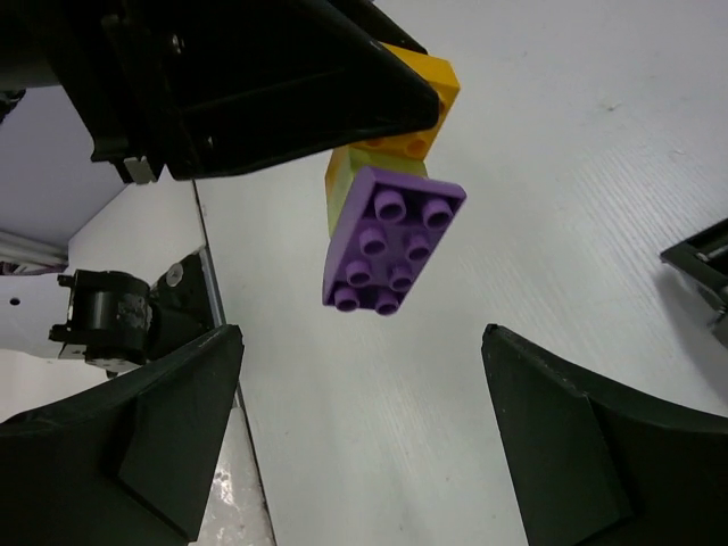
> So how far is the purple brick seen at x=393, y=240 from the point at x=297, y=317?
31.1 centimetres
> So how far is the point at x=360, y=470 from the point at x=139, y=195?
50.9 centimetres
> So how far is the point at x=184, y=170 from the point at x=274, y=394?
33.6 centimetres
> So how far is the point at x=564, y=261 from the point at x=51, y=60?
32.1 centimetres
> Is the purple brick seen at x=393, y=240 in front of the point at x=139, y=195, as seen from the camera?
yes
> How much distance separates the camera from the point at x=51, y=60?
10.7 centimetres
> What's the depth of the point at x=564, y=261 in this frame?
33.0 centimetres
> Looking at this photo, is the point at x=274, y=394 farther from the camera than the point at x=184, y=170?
yes
